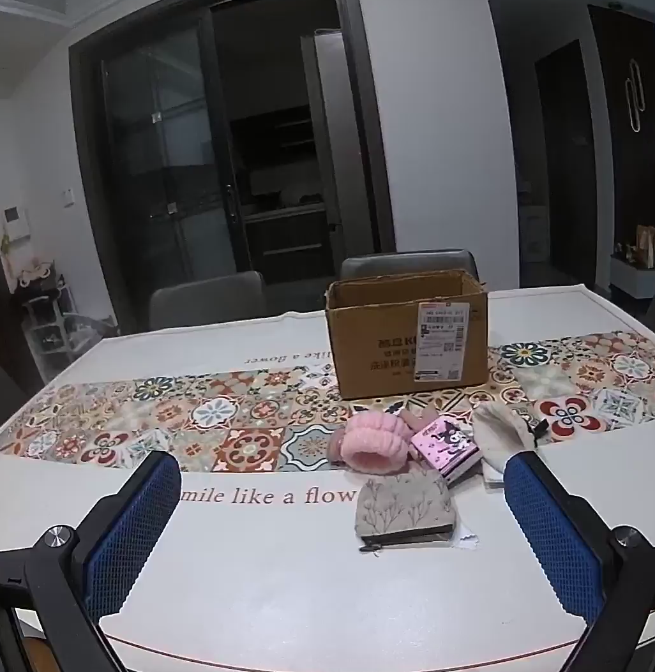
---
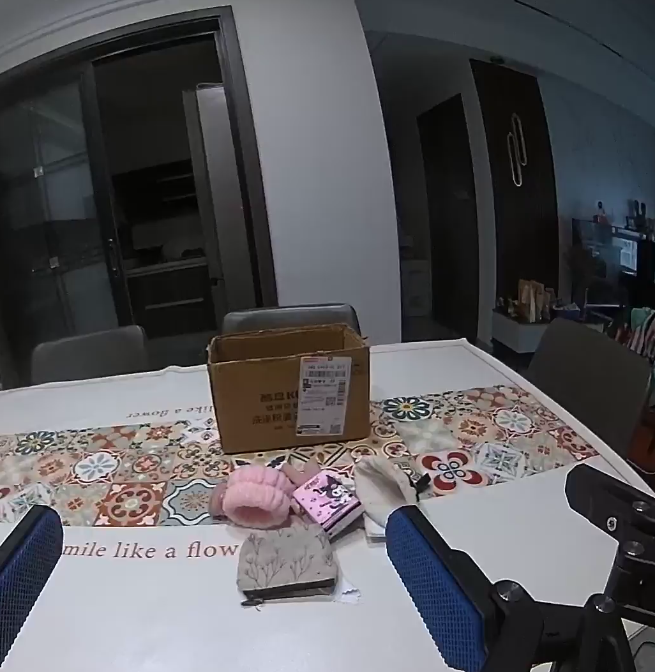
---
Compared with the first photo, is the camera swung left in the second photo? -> no
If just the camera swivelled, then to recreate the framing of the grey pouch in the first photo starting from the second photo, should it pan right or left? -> left
